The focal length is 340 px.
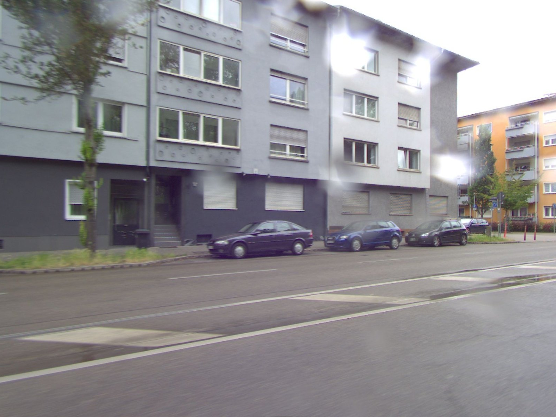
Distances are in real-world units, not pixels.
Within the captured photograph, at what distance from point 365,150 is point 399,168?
9.84 feet

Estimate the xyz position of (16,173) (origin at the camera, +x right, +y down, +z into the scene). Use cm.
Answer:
(-975, -126, 1296)

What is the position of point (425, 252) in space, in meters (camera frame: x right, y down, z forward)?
(5.61, 1.61, 12.91)

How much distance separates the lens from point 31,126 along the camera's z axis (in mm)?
13027

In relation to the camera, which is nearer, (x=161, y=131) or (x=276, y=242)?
(x=276, y=242)

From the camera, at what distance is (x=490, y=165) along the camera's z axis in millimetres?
43565

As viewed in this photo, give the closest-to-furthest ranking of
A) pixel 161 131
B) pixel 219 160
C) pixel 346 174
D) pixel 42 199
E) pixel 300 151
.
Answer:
1. pixel 42 199
2. pixel 161 131
3. pixel 219 160
4. pixel 300 151
5. pixel 346 174

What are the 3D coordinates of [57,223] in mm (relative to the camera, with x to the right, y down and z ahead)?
(-8690, 568, 13650)

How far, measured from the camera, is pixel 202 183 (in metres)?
16.9

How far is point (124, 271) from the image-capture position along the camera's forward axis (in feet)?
28.9

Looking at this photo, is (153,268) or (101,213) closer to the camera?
(153,268)

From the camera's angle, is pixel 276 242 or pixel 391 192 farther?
pixel 391 192

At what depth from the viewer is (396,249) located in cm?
1437

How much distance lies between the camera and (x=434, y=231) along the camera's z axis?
1865 centimetres

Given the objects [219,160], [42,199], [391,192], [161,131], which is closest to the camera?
[42,199]

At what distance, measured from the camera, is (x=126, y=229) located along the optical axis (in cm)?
1616

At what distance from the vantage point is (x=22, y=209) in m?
13.1

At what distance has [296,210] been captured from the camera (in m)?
19.6

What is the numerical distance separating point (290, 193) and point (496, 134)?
3961cm

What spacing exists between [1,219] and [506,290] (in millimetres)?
15867

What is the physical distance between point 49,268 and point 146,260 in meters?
2.50

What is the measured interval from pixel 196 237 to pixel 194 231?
0.31 meters

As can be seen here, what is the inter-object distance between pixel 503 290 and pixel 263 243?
8330mm
